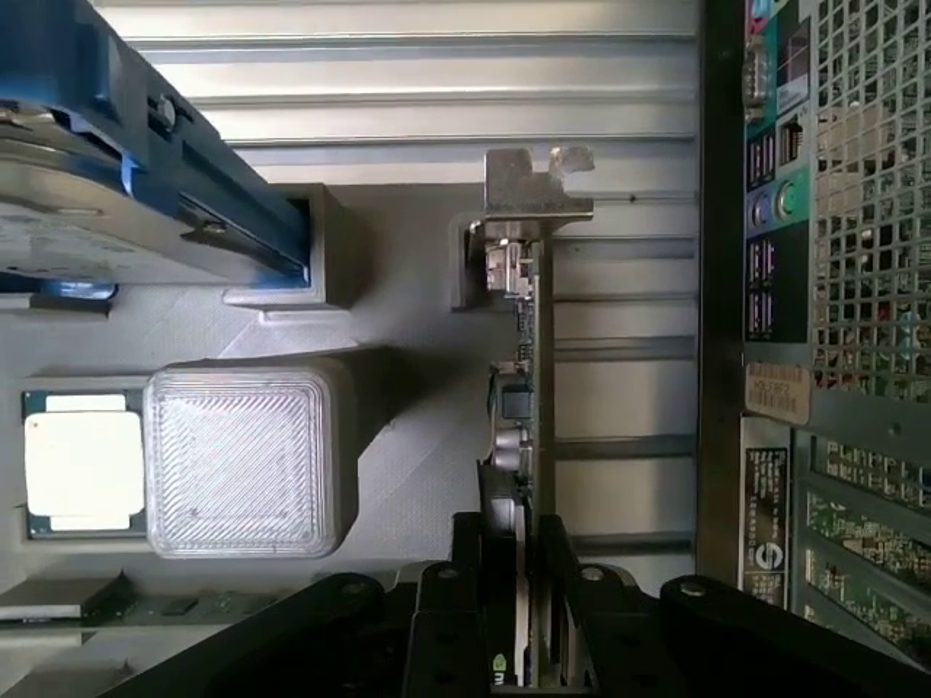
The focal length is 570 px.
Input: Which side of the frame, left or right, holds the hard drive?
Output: Left.
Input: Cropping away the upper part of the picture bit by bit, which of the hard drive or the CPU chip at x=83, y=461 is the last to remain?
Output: The CPU chip.
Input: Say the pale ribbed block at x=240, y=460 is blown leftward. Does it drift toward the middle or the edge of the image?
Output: The edge.
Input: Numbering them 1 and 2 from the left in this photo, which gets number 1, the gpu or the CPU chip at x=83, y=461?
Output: The CPU chip.
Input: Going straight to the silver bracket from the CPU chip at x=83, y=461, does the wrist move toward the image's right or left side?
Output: Right.
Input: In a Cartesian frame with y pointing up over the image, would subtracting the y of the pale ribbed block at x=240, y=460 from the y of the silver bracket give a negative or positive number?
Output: Positive.
